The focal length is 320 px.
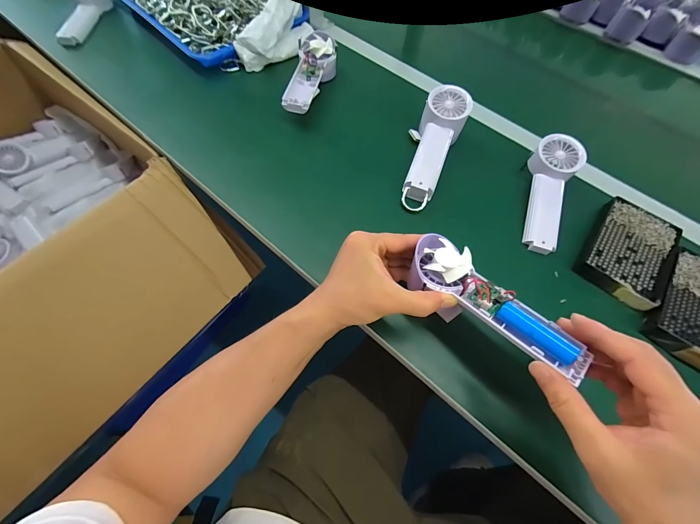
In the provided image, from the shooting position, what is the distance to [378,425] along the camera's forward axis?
43.6cm

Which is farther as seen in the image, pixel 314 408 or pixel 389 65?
pixel 389 65

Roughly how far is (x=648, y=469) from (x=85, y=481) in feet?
1.41

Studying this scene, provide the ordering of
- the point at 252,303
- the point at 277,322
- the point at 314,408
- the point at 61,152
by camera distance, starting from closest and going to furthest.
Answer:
1. the point at 277,322
2. the point at 314,408
3. the point at 252,303
4. the point at 61,152

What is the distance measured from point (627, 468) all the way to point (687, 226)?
1.480 feet

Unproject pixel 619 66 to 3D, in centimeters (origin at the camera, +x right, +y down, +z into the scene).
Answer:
(61.9, -45.0, 72.5)

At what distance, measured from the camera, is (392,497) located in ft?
1.31

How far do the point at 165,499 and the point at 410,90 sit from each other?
2.103 ft

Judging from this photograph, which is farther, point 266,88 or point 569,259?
point 266,88

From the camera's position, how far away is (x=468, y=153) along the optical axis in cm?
51.7

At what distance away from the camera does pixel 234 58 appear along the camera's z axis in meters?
0.55

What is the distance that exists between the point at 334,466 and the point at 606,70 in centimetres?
100.6

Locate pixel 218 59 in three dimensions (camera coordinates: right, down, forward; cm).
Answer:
(-23.0, -35.4, 55.0)

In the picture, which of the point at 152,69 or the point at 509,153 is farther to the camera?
the point at 152,69

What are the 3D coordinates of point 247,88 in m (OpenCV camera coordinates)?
(-0.174, -0.296, 0.537)

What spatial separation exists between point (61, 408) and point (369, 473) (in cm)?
46.8

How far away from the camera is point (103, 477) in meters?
0.28

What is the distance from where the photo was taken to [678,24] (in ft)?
2.10

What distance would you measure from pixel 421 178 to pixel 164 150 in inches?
14.54

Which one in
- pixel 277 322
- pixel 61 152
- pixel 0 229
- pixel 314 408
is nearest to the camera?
pixel 277 322

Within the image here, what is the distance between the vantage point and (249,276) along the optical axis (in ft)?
1.65

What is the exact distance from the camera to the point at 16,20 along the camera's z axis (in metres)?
0.59

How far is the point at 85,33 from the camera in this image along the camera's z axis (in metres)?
0.57
